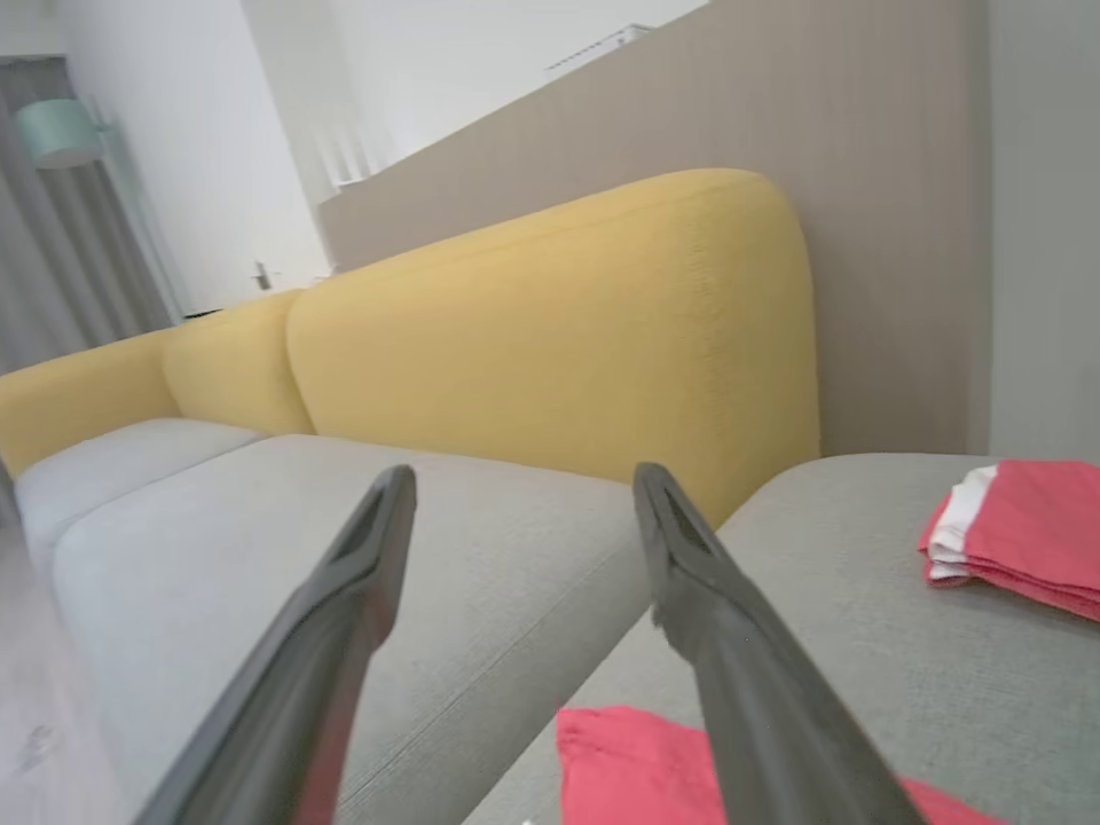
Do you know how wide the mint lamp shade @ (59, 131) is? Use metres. 0.278 metres
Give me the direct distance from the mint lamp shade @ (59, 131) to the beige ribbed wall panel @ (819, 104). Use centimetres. 283.5 centimetres
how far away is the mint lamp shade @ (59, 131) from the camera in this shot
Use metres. 2.191 metres
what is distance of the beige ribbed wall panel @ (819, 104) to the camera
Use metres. 0.694 metres
